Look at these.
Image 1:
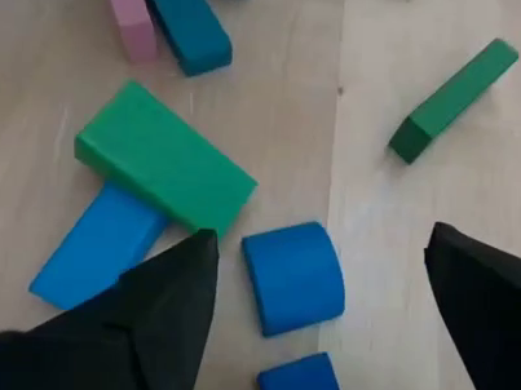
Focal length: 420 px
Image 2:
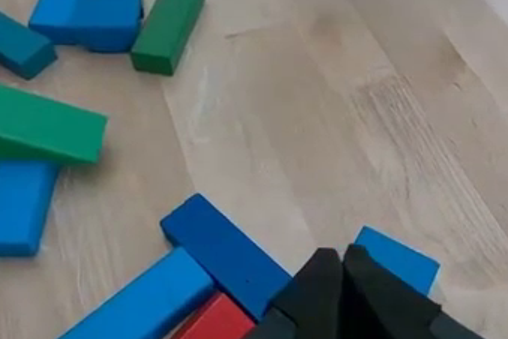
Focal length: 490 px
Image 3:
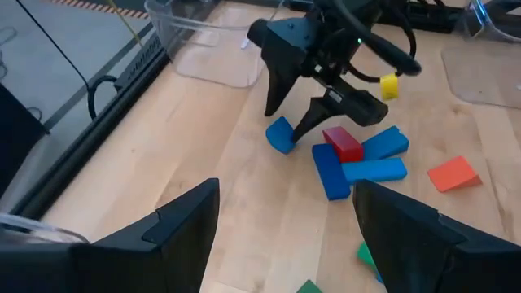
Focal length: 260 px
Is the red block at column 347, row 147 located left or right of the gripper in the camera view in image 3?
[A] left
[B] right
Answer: B
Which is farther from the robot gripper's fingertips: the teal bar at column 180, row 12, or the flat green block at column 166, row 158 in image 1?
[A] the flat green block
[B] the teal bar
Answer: B
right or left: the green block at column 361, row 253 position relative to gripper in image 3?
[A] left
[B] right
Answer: B
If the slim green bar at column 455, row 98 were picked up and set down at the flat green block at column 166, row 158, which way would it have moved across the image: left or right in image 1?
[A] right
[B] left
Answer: B
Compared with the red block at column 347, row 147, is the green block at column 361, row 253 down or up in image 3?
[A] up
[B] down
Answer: B
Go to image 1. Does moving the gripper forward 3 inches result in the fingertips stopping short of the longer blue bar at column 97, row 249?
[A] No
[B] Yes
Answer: A
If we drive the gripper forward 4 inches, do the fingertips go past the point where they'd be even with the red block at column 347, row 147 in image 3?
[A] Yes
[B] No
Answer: B
